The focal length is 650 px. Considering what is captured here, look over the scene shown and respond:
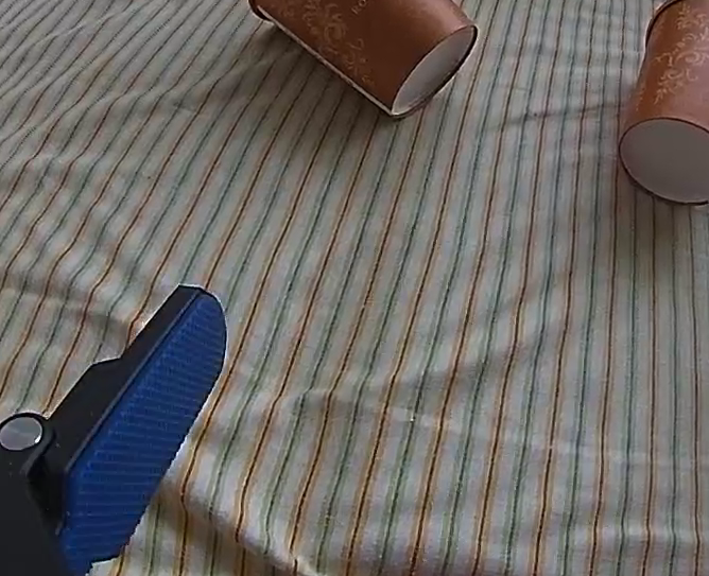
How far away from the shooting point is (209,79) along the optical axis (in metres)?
0.277

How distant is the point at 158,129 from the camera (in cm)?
25.8

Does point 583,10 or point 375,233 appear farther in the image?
point 583,10

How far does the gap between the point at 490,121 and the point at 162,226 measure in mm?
149

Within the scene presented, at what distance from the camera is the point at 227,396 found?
21.2 cm

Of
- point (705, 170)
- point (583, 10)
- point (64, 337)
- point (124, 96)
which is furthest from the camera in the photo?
point (583, 10)

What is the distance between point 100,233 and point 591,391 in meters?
0.186

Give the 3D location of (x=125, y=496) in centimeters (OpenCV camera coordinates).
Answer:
(-3.3, 3.1, 8.5)

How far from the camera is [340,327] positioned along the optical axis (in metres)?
0.228

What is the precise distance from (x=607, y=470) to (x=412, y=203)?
12.5 centimetres

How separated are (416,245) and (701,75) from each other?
0.136 metres

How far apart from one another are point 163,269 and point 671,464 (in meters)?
0.190

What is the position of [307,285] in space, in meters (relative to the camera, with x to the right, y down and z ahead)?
(-0.017, 0.000, 0.234)

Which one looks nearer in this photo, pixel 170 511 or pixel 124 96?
pixel 170 511

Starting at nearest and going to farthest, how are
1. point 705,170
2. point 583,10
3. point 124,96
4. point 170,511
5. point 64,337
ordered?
point 170,511
point 64,337
point 705,170
point 124,96
point 583,10

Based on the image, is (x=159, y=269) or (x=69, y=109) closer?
(x=159, y=269)

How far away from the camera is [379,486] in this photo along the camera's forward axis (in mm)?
200

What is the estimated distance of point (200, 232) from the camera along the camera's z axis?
0.239 meters

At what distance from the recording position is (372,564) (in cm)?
18.8

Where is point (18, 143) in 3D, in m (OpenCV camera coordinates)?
(-0.143, -0.050, 0.245)

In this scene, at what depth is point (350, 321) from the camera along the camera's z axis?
0.753 feet

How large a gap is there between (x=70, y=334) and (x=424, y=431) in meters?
0.122

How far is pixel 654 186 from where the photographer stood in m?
0.262
